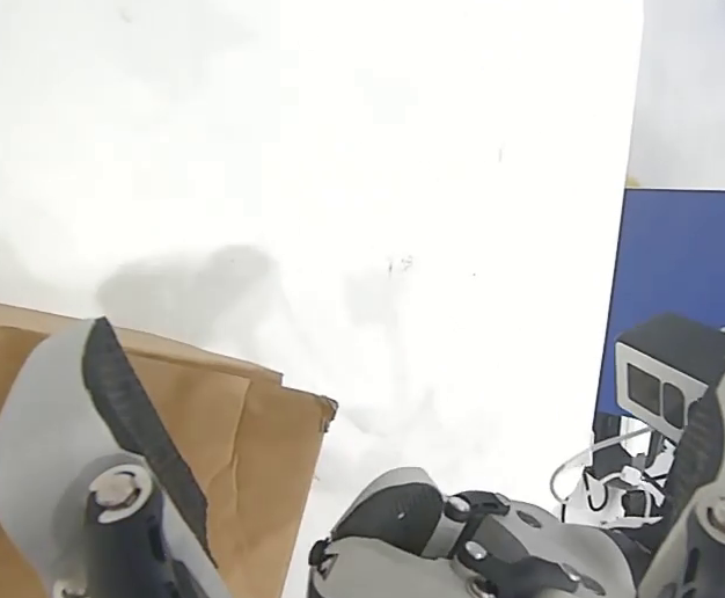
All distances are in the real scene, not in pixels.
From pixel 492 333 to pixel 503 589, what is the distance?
0.943ft

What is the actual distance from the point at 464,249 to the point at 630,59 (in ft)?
1.181

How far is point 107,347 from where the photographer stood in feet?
0.317

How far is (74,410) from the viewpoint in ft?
0.275

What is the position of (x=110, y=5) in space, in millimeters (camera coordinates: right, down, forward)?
(-88, -102, 207)

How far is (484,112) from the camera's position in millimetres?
393

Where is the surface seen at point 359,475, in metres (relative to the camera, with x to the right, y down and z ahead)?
(-0.002, 0.110, 0.340)

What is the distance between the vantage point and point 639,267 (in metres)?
1.382

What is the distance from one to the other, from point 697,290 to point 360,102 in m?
1.282

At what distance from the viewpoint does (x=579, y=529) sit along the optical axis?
21.7 centimetres

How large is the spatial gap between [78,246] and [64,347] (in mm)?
130

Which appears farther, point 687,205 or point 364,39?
point 687,205

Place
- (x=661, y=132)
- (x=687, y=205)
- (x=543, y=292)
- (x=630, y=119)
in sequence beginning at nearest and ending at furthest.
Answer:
1. (x=543, y=292)
2. (x=630, y=119)
3. (x=687, y=205)
4. (x=661, y=132)

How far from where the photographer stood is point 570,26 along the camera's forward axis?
0.468 meters

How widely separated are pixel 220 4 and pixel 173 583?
0.764 feet

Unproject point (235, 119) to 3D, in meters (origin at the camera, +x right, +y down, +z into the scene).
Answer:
(-0.054, -0.076, 0.250)

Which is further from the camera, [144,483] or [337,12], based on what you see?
[337,12]

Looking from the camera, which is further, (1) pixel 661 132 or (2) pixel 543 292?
(1) pixel 661 132

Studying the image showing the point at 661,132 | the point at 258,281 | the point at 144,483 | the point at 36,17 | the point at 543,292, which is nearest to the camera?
the point at 144,483

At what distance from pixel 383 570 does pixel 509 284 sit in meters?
0.323

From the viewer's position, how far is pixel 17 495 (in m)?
0.076

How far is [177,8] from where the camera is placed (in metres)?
0.226

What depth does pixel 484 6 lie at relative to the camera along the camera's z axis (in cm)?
37.5
